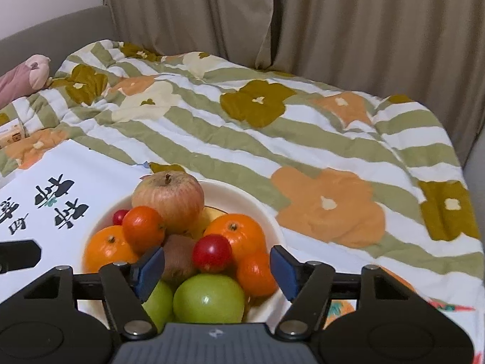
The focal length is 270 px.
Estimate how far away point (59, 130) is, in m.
0.876
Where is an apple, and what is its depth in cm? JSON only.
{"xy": [207, 298], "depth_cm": 18.2}
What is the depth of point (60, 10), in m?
1.089
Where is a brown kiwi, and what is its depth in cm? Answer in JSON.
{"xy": [180, 268], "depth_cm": 20.2}
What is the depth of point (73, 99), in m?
0.964
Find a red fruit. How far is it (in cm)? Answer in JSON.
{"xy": [211, 250], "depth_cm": 20.2}
